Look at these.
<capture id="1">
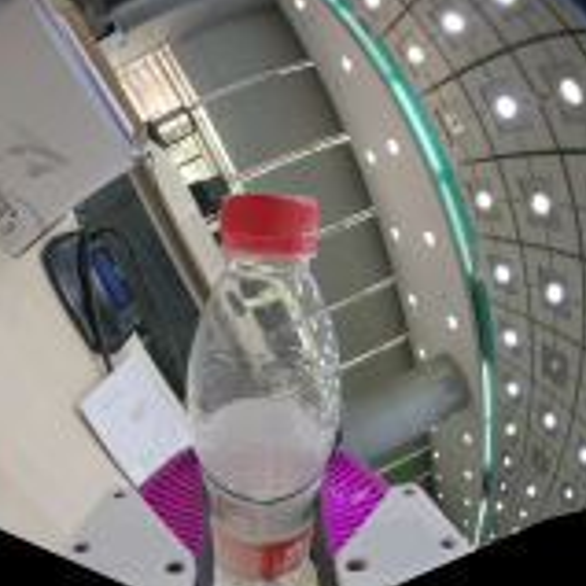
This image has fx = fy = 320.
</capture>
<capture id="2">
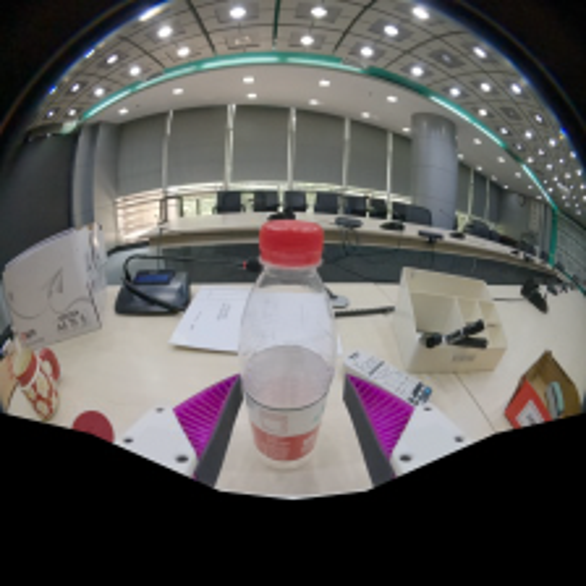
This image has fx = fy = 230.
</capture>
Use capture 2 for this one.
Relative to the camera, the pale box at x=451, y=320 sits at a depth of 0.4 m.
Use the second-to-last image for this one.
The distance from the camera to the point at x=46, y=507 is 0.2 m.
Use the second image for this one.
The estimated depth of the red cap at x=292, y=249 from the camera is 0.1 m.
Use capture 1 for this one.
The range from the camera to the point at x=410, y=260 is 4.9 m.
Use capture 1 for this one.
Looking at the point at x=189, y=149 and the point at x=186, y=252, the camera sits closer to the point at x=186, y=252.
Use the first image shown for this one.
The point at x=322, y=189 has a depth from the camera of 5.1 m.
